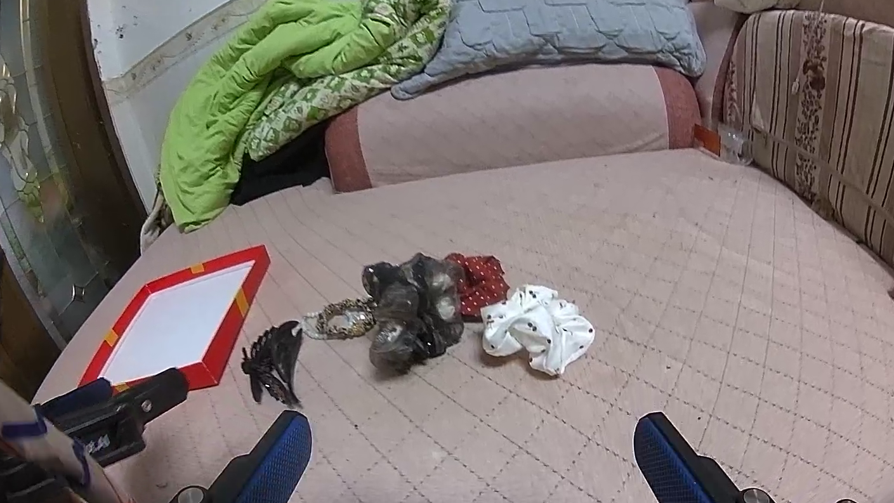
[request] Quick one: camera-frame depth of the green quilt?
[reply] 68.1 centimetres.
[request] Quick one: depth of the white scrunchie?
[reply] 27.6 centimetres.
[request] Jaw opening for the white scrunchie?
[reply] 9.0 centimetres or so.
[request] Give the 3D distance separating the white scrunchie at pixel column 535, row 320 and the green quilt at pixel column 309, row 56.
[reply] Around 79.7 centimetres, point to point.
